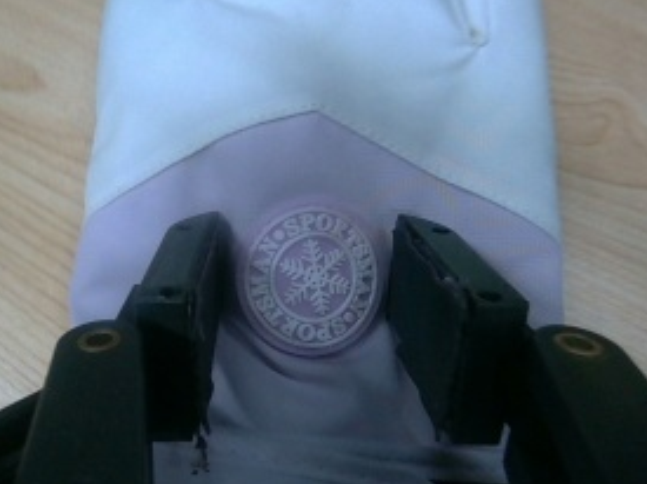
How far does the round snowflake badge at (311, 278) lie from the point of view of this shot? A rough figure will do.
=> I'd say 9 centimeters.
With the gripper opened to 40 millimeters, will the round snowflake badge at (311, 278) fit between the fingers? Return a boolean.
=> True
